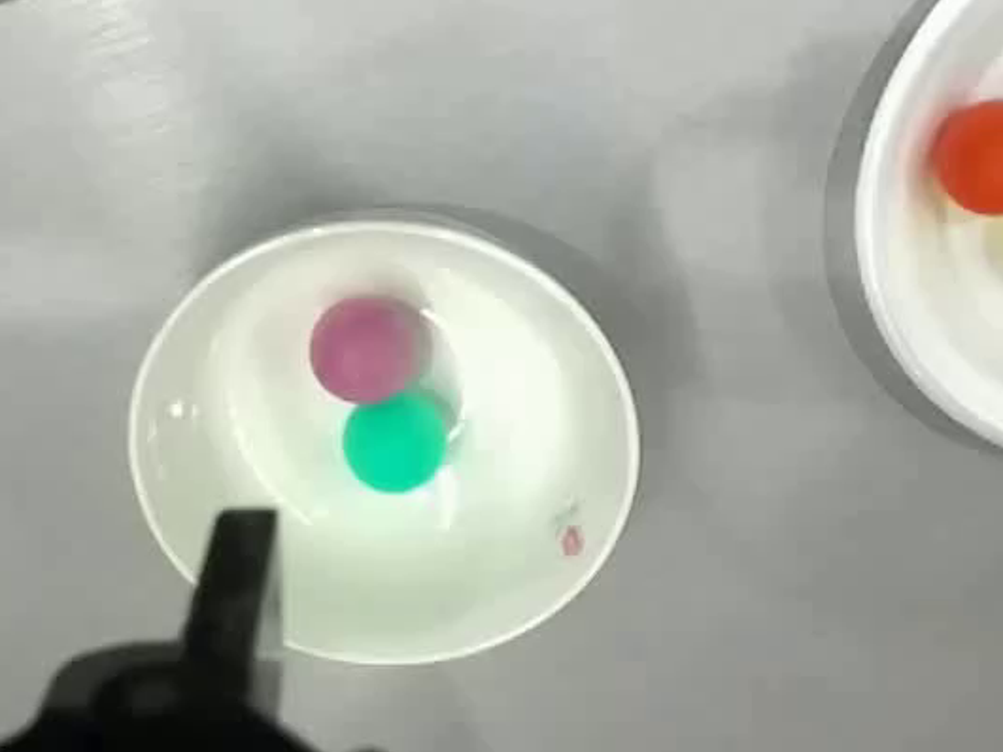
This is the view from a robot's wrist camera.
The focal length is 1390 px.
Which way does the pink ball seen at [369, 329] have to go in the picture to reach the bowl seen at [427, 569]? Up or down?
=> Down
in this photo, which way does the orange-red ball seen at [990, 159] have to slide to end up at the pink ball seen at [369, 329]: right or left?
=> Left
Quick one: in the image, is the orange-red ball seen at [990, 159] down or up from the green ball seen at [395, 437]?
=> Up
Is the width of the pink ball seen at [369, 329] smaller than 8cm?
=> Yes
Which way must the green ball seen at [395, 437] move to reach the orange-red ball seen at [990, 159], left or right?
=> Right
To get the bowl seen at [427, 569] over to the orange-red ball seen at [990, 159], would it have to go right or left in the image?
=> Right
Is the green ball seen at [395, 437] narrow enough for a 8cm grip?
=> Yes
